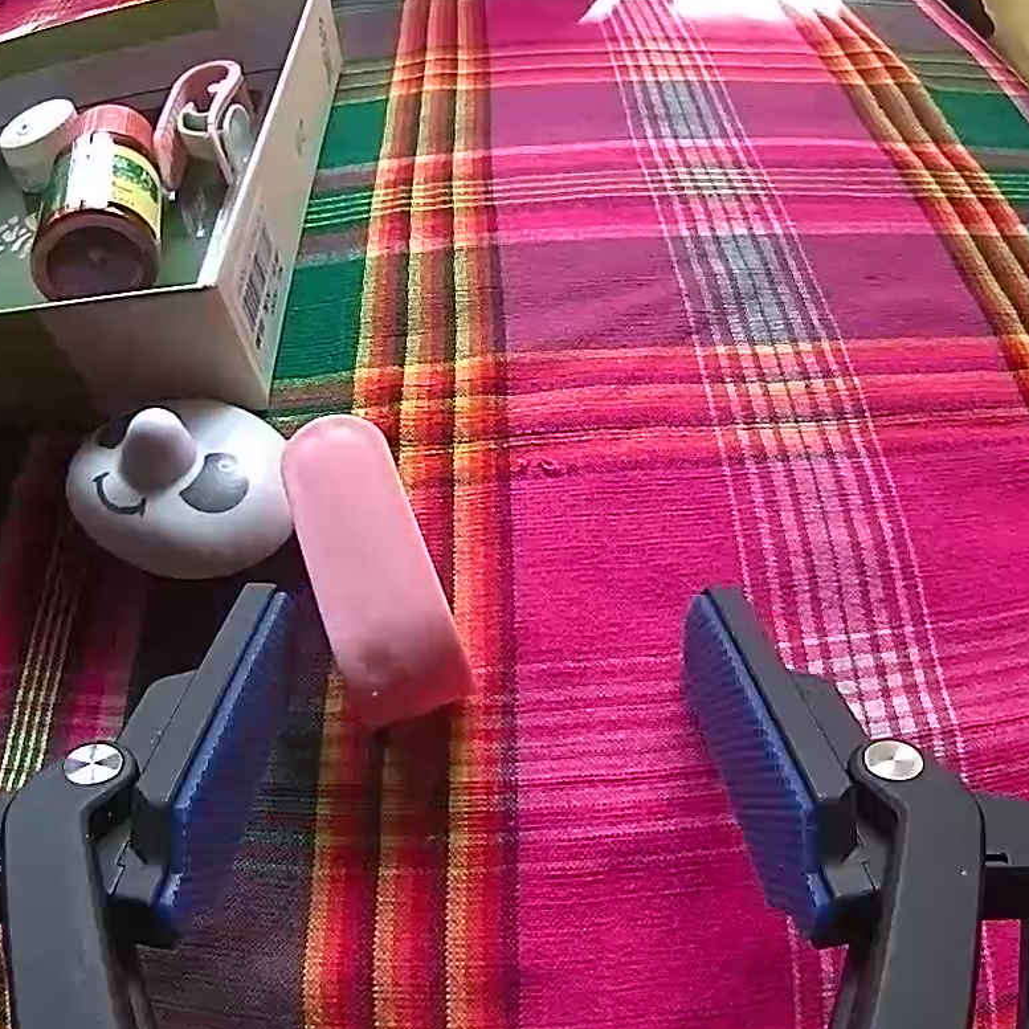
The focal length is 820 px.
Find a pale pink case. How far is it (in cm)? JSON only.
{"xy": [374, 568], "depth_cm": 11.4}
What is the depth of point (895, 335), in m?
0.161
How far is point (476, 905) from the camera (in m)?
0.101
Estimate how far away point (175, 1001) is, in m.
0.092
